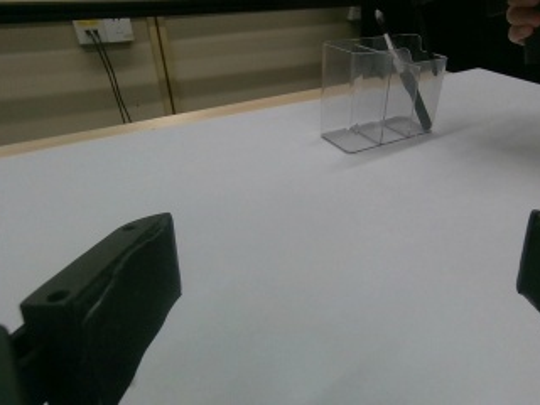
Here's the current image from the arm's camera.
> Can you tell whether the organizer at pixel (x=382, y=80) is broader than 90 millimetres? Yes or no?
yes
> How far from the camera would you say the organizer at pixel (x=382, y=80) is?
approx. 35.3 centimetres
